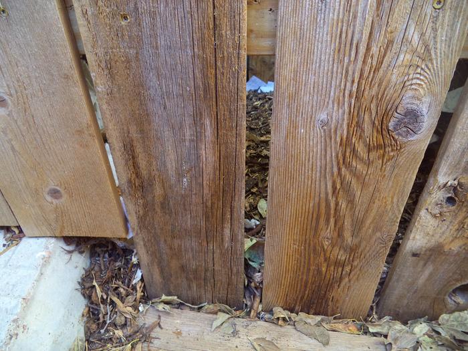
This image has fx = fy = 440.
I need to know which is nearer the camera, the dried brown leaf at x=343, y=327 or the dark knot in wood at x=409, y=119.
the dark knot in wood
Figure out whether the spot at x=412, y=134 or the tan weathered board at x=246, y=329 is nearer the camera.
the spot at x=412, y=134
What's the distance from my viewpoint to the spot at x=54, y=43, in millimetres? A rough figure will do. Don't use digits.
four hundred six millimetres
What distance is there between the tan weathered board at x=246, y=329 and the dried brown leaf at x=343, y=327, in millimetres? A rough figure will do. Don't use digits.
one hundred twenty-three millimetres
Find the distance between the spot at x=282, y=277 and the camera. Use millimetres. A rough figure will do. Don't use digits.
five hundred thirty-four millimetres
Say the depth of the spot at x=295, y=204. Use millimetres. A rough figure will do. Don't use digits.
four hundred seventy millimetres
How far off is the spot at x=282, y=277 from the dark knot in wood at x=409, y=119, in millimetres? A rough figure will do. Don't use digits.
two hundred thirty-nine millimetres
